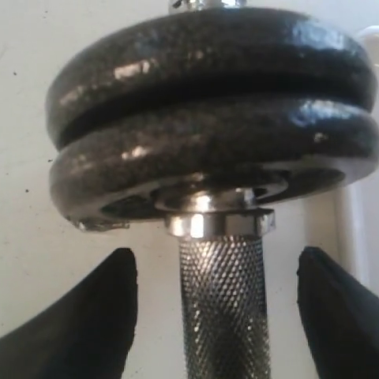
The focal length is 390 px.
What is the black plate @ column 207, row 59's position relative to the fingertips, in the tool frame? A rough figure will do.
left: 0 inches; up: 3 inches; back: 1 inch
